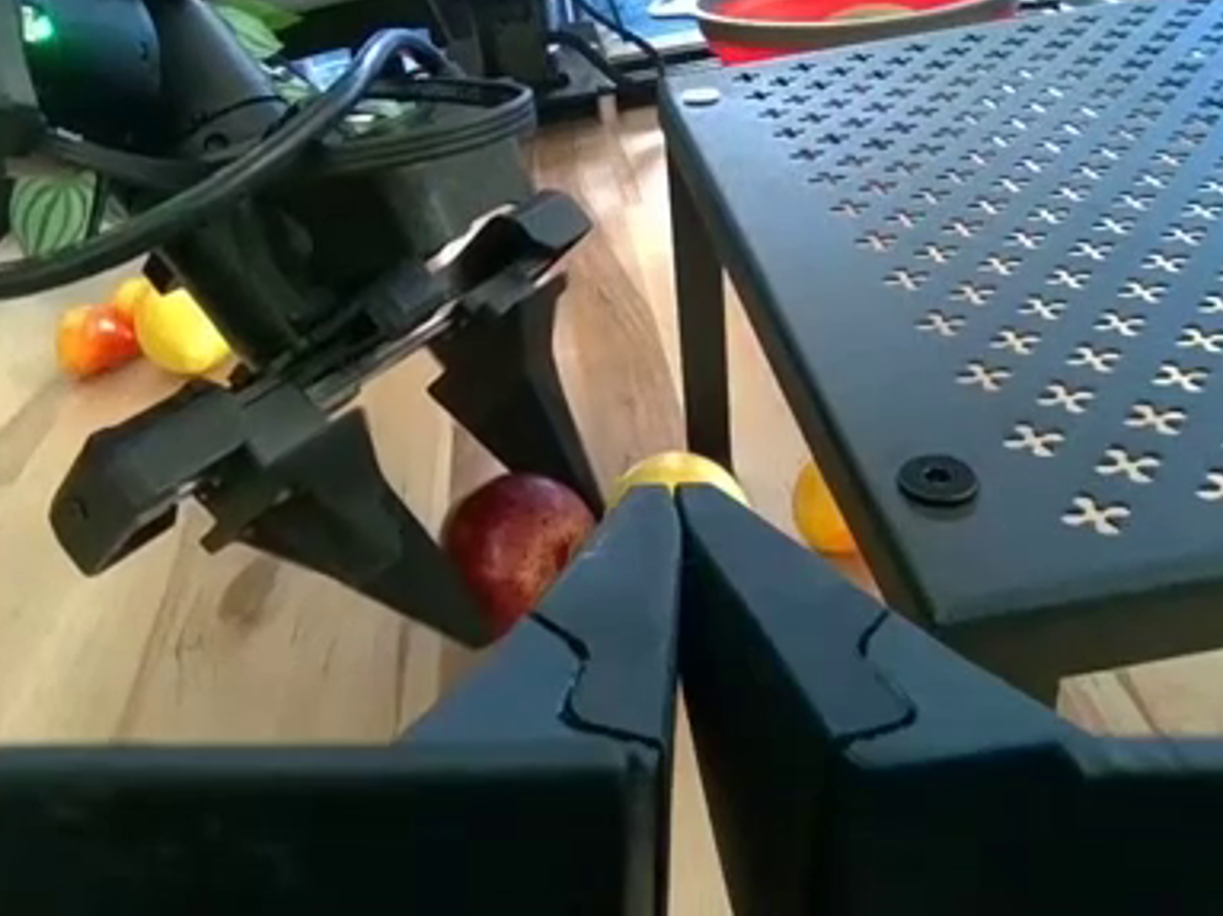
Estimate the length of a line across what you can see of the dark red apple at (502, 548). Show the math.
Physical size ≈ 3.8 cm
Edge pixels: (468, 583), (563, 488)
Size in pixels = √((563 − 468)² + (583 − 488)²) = 134 px
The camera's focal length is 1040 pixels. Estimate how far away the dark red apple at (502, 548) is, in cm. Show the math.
Depth = focal length × physical size ÷ size in pixels = 1040 × 3.8 ÷ 134 = 29.5 cm
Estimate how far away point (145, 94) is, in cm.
26.1
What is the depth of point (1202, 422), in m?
0.13
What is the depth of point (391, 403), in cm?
44.9
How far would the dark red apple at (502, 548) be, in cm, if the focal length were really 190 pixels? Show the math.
Depth = focal length × physical size ÷ size in pixels = 190 × 3.8 ÷ 134 = 5.4 cm
